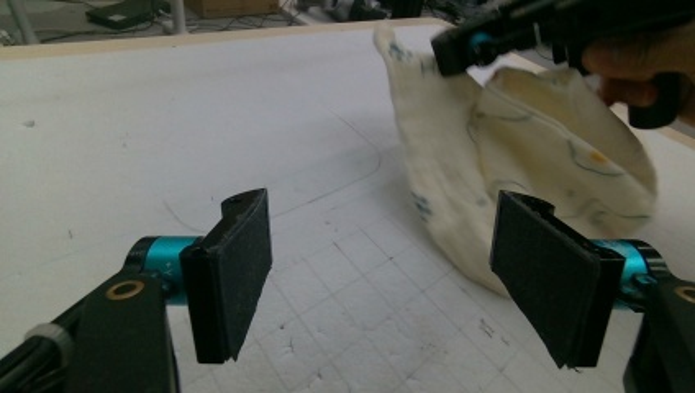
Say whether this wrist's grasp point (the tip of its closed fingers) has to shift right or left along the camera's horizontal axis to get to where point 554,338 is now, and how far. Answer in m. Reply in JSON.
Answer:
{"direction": "right", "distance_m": 0.035}

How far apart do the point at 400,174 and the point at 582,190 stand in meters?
0.11

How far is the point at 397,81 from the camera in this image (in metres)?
0.21

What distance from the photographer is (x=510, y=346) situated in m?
0.17

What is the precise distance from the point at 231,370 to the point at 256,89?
22.7 centimetres

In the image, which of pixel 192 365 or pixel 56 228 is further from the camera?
pixel 56 228

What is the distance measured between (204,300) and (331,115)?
0.774 ft

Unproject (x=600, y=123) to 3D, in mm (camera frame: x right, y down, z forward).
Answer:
(136, -39, 190)

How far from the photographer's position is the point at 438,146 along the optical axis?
20.8 centimetres

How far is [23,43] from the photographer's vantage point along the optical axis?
1.37 m

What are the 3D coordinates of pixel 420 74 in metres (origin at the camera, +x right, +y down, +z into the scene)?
(0.043, -0.072, 0.208)

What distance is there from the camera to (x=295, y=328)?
6.03 inches

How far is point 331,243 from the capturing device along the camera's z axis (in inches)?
7.53

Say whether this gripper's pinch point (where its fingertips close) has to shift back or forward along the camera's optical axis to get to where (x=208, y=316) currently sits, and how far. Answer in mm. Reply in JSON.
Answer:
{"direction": "back", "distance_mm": 45}

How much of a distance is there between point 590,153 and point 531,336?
3.91 inches

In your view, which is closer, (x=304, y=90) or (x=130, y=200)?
(x=130, y=200)

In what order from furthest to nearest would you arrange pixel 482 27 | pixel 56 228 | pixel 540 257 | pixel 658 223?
pixel 658 223, pixel 482 27, pixel 56 228, pixel 540 257

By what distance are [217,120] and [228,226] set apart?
0.20m

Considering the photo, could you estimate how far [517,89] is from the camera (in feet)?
0.66

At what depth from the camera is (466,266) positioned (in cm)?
19.0

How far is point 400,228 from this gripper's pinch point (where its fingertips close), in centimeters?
9.8

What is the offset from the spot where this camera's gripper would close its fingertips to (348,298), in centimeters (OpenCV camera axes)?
(-0.9, 4.1, 5.5)

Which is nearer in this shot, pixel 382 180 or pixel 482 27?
pixel 482 27

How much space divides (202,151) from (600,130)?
232mm

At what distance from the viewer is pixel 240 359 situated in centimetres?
14.0

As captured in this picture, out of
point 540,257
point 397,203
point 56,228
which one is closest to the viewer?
point 540,257

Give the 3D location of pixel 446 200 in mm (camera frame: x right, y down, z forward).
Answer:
(55, 2, 200)
